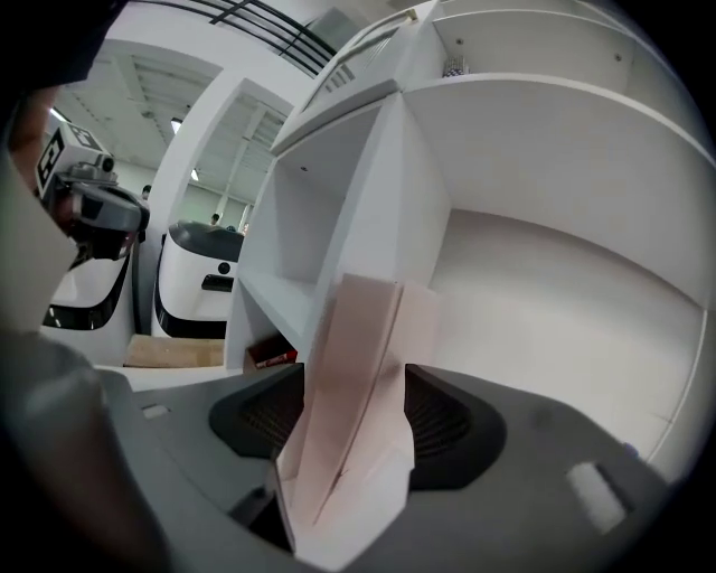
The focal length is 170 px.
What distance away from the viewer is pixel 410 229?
179 mm

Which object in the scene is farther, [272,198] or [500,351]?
[272,198]

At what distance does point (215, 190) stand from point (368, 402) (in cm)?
526.8

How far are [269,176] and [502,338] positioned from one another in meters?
0.54

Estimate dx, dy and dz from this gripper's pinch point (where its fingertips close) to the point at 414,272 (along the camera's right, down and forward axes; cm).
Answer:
(8.6, -6.8, 11.6)

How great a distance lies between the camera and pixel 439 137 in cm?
14.4

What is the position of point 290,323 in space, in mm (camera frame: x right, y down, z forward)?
(-62, 38, 151)

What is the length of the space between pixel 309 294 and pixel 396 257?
0.591 feet

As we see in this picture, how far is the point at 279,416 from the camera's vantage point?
6.1 cm

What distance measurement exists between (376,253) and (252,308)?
0.32m

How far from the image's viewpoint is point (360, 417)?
81 mm

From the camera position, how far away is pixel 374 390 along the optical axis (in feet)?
0.27

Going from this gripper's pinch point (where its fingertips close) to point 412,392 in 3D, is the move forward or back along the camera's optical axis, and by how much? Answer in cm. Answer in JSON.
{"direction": "back", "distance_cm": 3.1}

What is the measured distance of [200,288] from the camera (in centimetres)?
56.1

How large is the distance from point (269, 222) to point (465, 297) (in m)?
0.42

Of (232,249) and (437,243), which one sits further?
(232,249)

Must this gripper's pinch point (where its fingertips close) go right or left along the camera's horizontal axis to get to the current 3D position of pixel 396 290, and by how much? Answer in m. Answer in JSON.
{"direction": "right", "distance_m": 0.031}

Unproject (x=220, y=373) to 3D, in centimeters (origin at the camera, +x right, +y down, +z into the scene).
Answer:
(-31.1, 20.7, 30.0)

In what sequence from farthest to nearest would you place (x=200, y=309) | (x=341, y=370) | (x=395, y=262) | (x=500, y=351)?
(x=200, y=309), (x=500, y=351), (x=395, y=262), (x=341, y=370)

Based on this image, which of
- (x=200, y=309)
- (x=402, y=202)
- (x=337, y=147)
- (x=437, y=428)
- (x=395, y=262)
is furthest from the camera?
(x=200, y=309)

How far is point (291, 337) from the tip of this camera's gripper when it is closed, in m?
0.06

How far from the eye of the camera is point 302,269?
401 mm

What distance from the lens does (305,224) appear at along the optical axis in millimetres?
369

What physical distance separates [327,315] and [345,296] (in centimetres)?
2.5

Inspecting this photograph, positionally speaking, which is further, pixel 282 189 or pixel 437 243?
pixel 282 189

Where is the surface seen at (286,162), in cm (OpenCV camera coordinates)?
(-13.5, -23.5, 27.6)

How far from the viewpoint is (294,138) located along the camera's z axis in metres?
0.22
